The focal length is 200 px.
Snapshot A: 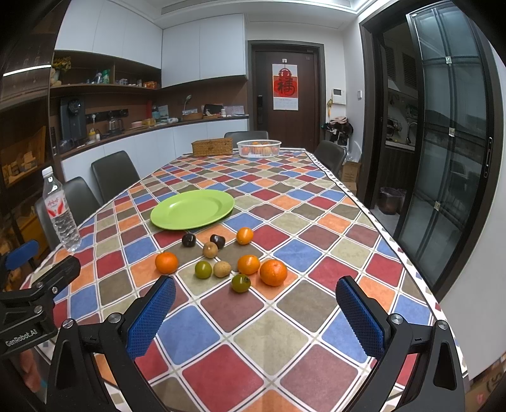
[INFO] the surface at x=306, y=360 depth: 6.7 inches
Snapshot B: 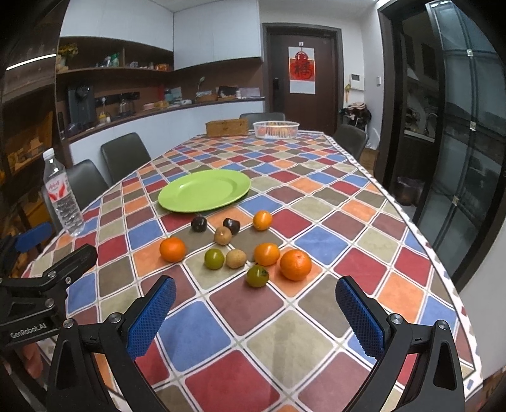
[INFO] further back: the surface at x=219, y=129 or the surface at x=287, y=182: the surface at x=219, y=129
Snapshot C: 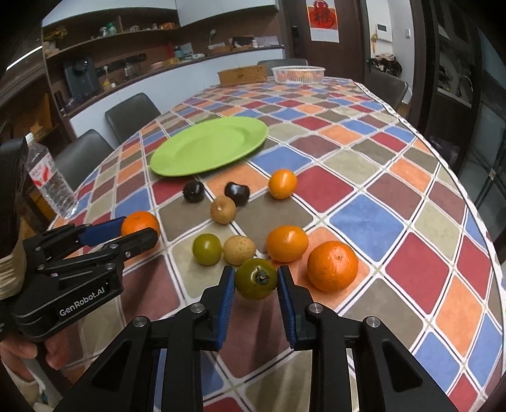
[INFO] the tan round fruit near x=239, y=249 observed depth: 6.2 inches
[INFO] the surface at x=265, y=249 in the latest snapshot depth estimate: 7.0 inches
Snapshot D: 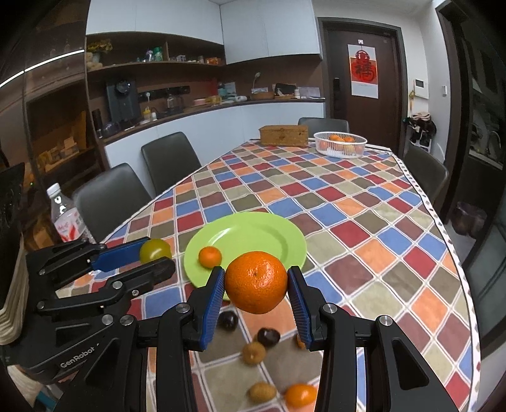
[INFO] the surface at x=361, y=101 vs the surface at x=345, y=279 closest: the surface at x=345, y=279
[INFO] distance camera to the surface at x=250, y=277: 4.3 inches
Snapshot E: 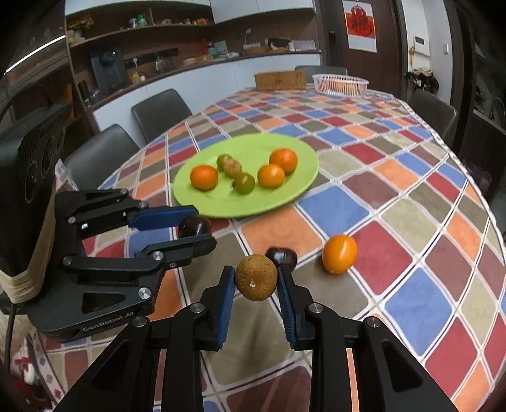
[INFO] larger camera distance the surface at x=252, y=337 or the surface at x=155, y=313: the surface at x=155, y=313
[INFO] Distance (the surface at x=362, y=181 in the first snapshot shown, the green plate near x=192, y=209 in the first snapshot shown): 80.0 inches
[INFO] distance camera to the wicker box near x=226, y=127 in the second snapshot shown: 41.8 inches
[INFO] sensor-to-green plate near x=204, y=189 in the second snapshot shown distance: 18.1 inches
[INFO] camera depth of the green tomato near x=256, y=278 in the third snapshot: 4.2 inches
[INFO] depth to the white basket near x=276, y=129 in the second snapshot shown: 36.8 inches
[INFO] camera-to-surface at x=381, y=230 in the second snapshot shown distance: 12.2 inches
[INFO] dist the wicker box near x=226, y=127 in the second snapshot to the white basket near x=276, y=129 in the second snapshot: 12.5 inches
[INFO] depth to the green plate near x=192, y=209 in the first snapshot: 19.3 inches
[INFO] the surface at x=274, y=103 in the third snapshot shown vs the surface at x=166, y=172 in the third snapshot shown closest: the surface at x=166, y=172 in the third snapshot shown
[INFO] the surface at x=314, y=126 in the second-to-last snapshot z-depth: 46.1 inches
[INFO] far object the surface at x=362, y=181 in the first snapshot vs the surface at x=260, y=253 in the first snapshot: the surface at x=362, y=181 in the first snapshot
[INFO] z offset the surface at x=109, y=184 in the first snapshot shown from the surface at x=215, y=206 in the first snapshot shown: 19.2 inches
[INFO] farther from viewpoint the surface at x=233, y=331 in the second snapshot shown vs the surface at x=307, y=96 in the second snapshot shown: the surface at x=307, y=96 in the second snapshot shown
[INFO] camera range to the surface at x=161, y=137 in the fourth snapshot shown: 42.2 inches
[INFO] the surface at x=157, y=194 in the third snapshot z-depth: 10.4 inches
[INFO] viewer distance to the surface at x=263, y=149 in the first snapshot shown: 39.8 inches
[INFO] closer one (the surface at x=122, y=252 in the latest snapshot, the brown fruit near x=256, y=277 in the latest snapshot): the brown fruit near x=256, y=277 in the latest snapshot
